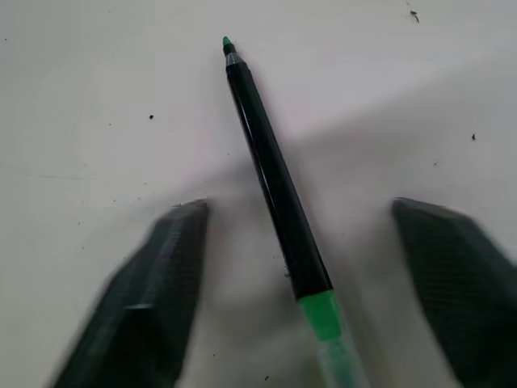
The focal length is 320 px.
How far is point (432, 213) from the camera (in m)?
0.08
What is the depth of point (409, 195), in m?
0.11
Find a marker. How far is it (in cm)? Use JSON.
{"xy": [311, 283], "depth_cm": 9.3}
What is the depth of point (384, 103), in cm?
12.2
